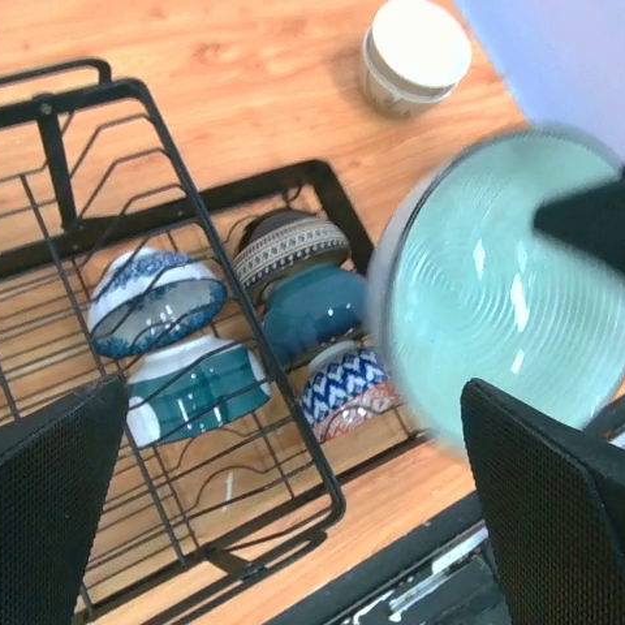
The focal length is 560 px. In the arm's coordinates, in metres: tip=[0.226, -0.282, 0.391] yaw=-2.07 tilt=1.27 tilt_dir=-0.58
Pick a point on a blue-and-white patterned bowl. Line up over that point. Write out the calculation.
Blue-and-white patterned bowl: at (347, 370)
Spot straight below the gripper: (179, 493)
Error right in the image ~ 0.113 m
Error up in the image ~ 0.090 m
Image right, in the arm's axes = (cos(yaw), sin(yaw)) = (cos(-2.07), sin(-2.07)) = (-0.479, -0.878)
Image up, in the arm's axes = (-sin(yaw), cos(yaw)) = (0.878, -0.479)
Move = error right * image right + error up * image up = 0.113 * (-0.479, -0.878) + 0.090 * (0.878, -0.479) = (0.025, -0.142) m
Target = tip + move = (0.226, -0.282) + (0.025, -0.142) = (0.251, -0.424) m
Distance to move = sqrt(0.025**2 + (-0.142)**2) = 0.144 m
Lined up before the move (within 0.02 m)? 0.144 >= 0.02, so no
